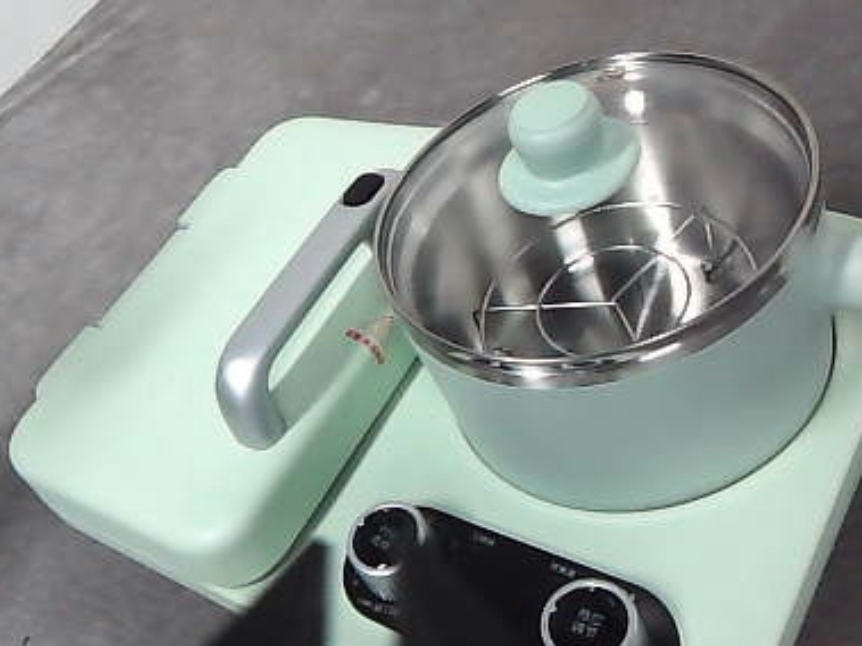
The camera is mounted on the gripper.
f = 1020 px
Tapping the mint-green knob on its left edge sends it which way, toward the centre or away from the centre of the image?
Away from the centre.
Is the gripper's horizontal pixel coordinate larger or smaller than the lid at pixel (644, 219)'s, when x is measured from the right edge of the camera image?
Larger.
